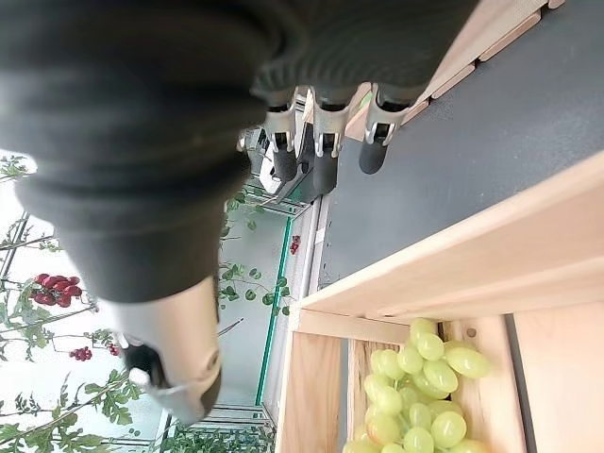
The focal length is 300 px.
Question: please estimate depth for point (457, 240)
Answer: That's 11 centimetres.

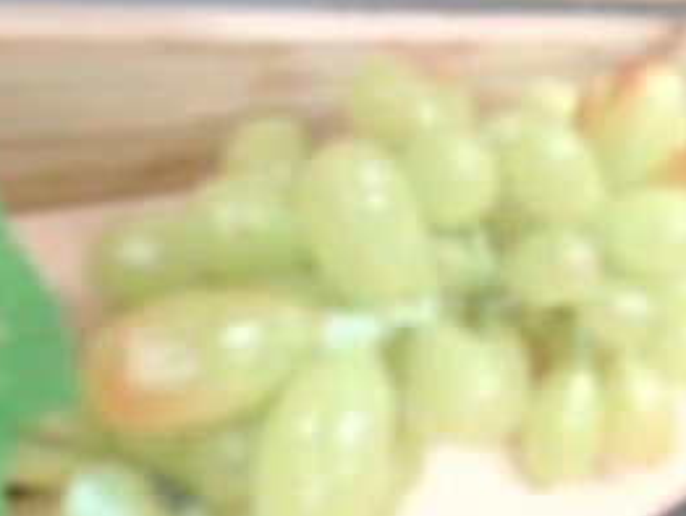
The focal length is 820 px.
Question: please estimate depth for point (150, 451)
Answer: That's 17 centimetres.

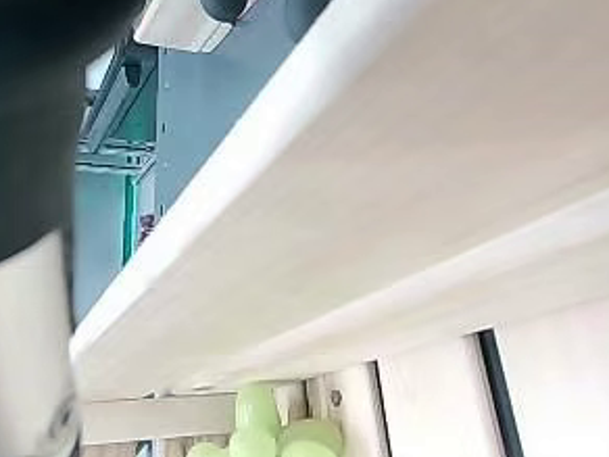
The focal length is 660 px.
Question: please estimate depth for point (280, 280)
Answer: That's 14 centimetres.

